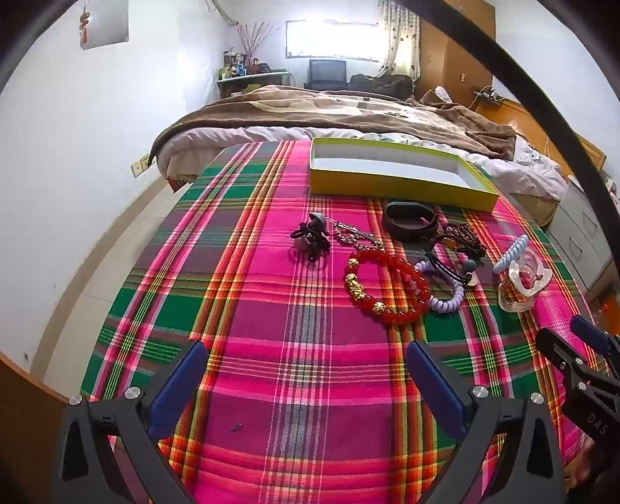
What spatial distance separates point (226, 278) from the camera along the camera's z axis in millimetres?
195

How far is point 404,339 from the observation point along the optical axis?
0.510 feet

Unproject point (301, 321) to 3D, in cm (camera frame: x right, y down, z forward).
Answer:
(-0.4, 3.6, 16.8)

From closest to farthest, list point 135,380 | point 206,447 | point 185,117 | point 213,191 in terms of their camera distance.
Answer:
point 206,447
point 135,380
point 213,191
point 185,117

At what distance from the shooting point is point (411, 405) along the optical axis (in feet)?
0.40

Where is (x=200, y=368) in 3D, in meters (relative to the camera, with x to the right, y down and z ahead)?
(-0.049, 0.045, 0.095)

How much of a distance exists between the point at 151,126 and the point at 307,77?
1.88m

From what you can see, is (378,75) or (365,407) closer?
(365,407)

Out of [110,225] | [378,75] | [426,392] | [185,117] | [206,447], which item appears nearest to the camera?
[426,392]

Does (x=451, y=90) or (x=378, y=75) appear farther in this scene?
(x=378, y=75)

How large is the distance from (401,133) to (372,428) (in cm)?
89.9

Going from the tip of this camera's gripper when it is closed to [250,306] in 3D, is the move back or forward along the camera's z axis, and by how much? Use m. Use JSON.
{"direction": "forward", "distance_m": 0.045}

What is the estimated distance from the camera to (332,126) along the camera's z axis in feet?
2.32

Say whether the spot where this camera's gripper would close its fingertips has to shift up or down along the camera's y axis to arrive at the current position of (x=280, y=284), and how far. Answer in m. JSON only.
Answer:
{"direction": "up", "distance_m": 0.024}

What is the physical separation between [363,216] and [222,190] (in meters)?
0.19

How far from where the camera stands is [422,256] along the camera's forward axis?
0.702ft

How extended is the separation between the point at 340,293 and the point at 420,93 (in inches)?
113.17

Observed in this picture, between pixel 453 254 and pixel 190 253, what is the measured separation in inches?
10.60

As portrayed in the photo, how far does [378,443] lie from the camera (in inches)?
4.24

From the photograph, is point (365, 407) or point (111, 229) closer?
point (365, 407)

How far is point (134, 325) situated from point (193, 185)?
243mm

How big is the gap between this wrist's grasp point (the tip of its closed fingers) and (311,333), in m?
0.03

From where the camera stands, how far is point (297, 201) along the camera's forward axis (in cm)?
27.8

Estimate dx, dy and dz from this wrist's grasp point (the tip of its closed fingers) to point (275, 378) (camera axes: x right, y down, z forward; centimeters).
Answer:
(-2.0, 3.3, 0.8)

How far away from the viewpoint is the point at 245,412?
12.2 cm

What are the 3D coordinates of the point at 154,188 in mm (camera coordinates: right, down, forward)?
(-1082, -585, 1364)

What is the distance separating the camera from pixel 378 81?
1859 mm
